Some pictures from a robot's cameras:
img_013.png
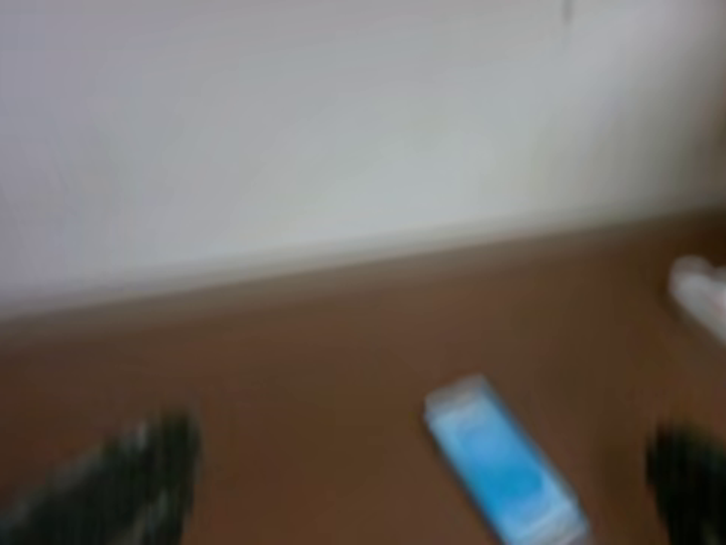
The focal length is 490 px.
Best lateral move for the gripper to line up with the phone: right.
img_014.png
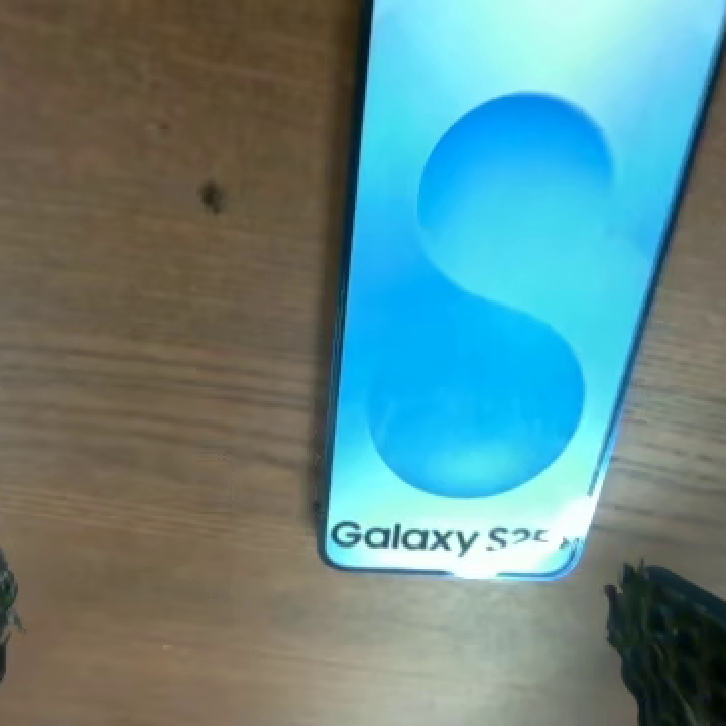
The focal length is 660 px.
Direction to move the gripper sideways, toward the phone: right.
